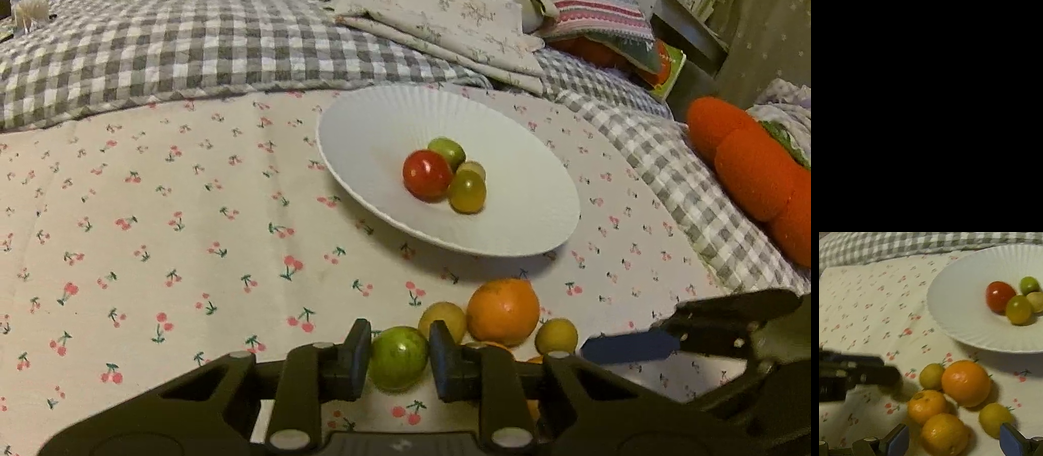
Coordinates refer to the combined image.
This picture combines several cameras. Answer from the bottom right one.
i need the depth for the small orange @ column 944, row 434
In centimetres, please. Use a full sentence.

From the viewpoint of this photo, the small orange @ column 944, row 434 is 16.8 cm away.

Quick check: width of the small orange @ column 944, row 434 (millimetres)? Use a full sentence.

The small orange @ column 944, row 434 is approximately 37 mm in width.

